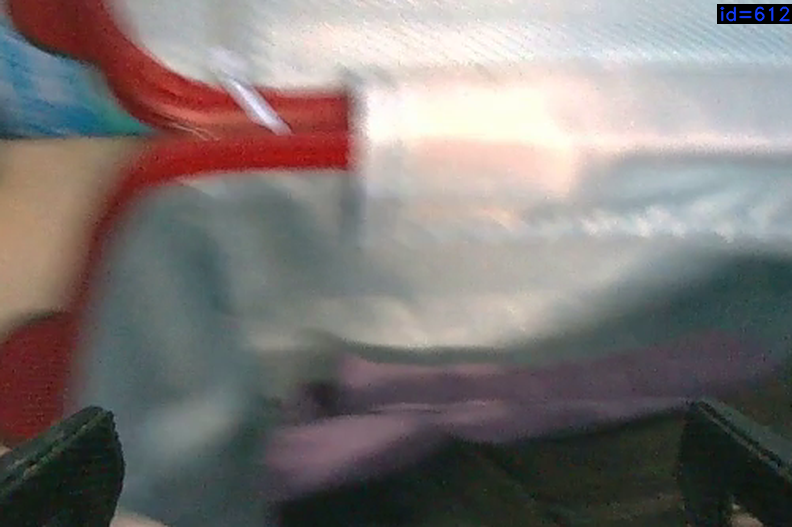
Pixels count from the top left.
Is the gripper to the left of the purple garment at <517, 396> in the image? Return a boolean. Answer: true
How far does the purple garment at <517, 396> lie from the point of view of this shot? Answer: about 25.6 centimetres
